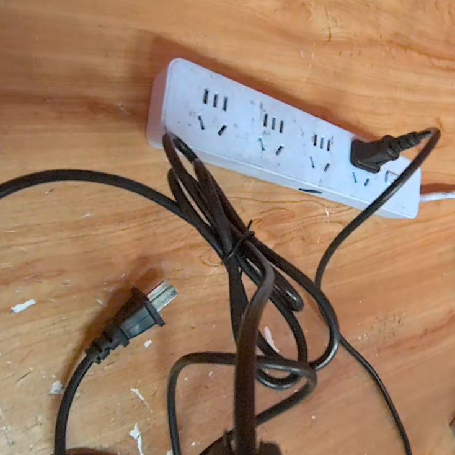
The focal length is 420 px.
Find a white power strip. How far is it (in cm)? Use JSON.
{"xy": [251, 136], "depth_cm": 25.2}
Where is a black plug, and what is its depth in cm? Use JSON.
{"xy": [371, 154], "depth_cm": 29.1}
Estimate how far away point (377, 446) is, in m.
0.351
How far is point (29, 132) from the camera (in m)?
0.207
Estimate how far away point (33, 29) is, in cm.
20.9
